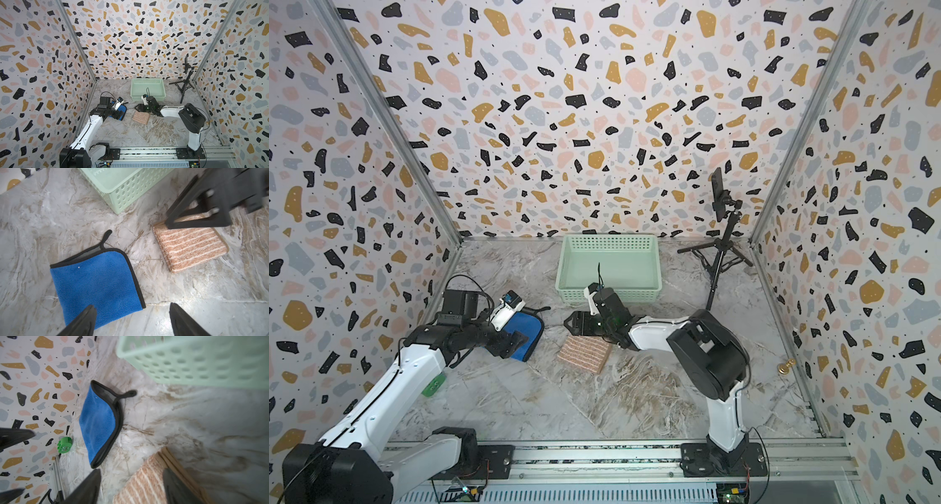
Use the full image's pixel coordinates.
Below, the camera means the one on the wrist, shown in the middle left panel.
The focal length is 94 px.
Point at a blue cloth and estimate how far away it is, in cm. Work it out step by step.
Location: (99, 284)
Endpoints: (80, 252), (110, 322)
Span in pixels = √((110 − 80)² + (322 − 252)²) = 76 px
True span ≈ 16.1 cm
Depth = focal length × true span ÷ span in pixels = 94 × 16.1 ÷ 76 = 19.9 cm
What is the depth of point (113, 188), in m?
0.18
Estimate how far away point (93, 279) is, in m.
0.20
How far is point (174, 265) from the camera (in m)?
0.21
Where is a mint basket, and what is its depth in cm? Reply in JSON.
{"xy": [131, 189], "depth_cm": 21.0}
